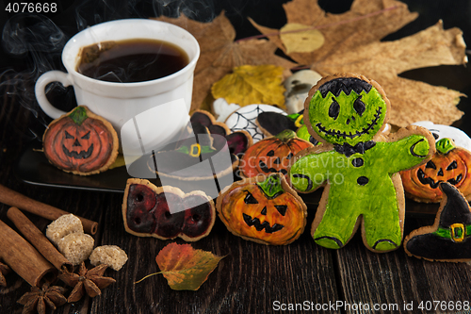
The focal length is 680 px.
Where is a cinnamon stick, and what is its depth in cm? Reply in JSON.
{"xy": [39, 239], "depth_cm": 43.2}
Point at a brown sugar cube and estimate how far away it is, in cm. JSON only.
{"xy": [108, 256], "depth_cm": 41.9}
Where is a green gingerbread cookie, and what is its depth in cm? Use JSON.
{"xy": [357, 162], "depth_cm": 40.0}
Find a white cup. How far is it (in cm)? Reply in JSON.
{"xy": [129, 94], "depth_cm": 44.5}
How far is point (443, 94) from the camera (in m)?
0.534
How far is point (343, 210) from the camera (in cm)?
41.1
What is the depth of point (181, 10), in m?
0.539
